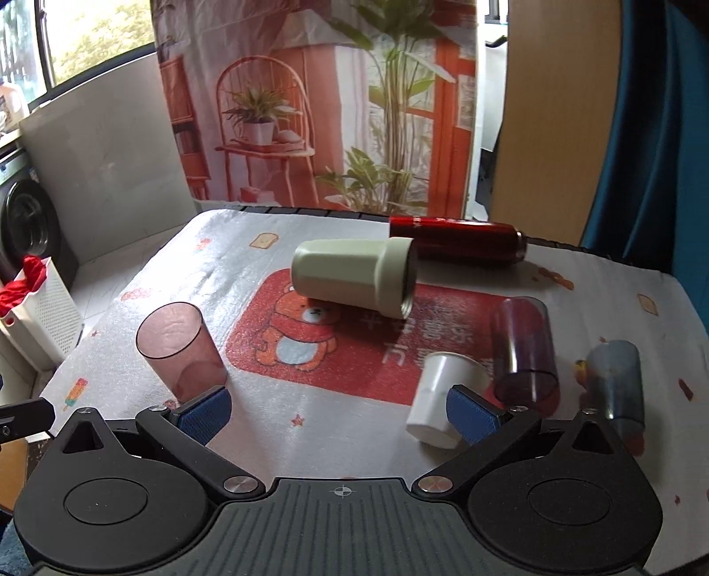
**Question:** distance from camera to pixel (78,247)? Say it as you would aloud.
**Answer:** one hundred forty centimetres

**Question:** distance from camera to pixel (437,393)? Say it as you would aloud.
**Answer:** twenty-five centimetres

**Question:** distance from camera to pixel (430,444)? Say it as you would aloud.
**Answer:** twenty-six centimetres

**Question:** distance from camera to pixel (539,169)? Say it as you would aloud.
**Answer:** sixty centimetres

